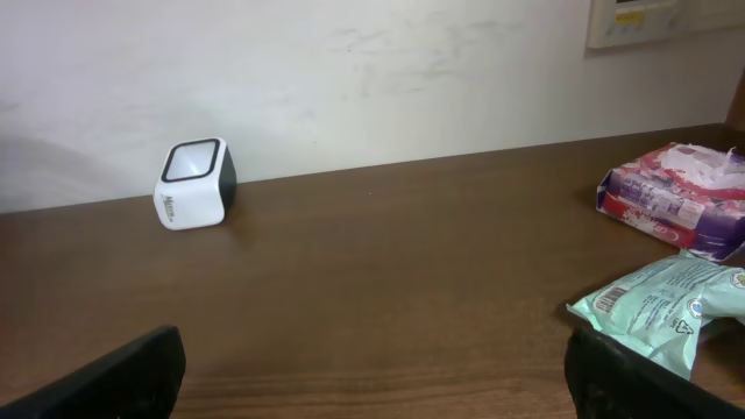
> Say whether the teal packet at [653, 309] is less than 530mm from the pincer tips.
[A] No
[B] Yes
B
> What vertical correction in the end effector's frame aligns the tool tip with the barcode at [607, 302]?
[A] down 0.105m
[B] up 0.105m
A
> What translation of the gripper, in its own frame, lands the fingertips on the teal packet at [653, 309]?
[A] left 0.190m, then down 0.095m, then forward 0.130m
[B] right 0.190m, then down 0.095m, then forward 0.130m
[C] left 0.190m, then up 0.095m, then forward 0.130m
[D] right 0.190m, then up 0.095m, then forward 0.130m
B
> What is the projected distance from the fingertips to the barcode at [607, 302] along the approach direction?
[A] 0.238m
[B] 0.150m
B
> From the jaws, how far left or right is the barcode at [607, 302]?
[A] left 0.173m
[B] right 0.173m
B
